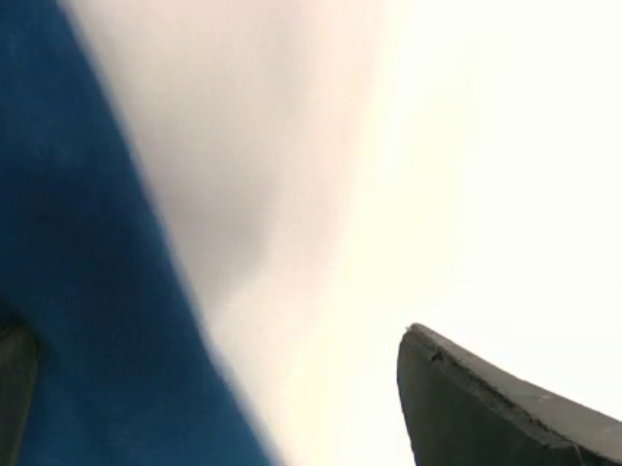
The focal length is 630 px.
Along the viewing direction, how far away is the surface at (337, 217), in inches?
around 7.5 inches

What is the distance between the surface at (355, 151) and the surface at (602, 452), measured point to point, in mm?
around 123 millimeters

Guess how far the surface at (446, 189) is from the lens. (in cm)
around 21.5 centimeters

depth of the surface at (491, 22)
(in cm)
around 21.2 centimeters

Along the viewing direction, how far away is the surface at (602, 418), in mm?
around 98 millimeters

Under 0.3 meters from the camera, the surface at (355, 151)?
yep

